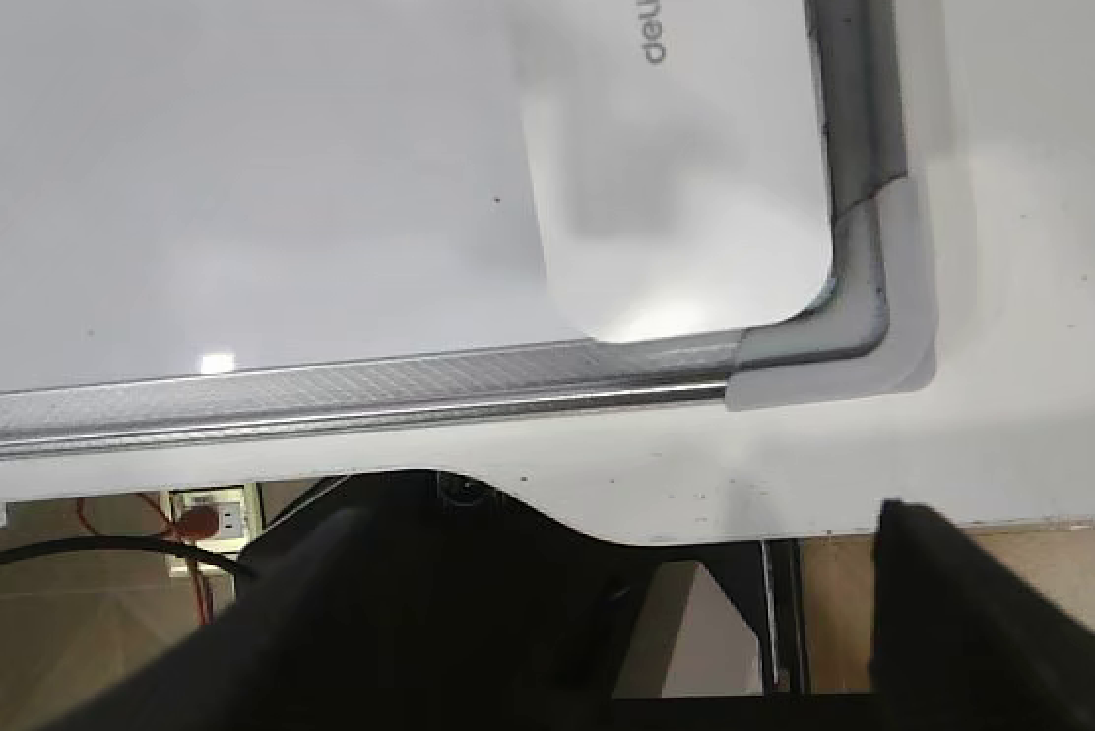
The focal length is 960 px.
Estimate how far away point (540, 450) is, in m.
0.251
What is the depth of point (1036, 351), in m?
0.230
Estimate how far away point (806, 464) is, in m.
0.241
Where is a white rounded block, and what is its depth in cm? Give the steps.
Position in the image: (670, 129)
Edges: (526, 143), (819, 104)
Apparent size = sqrt((819 - 526)^2 + (143 - 104)^2) = 296 px
Real size: about 6.1 cm
Distance from the camera = focal length * real size / apparent size = 960 * 6.1 / 296 = 19.8 cm
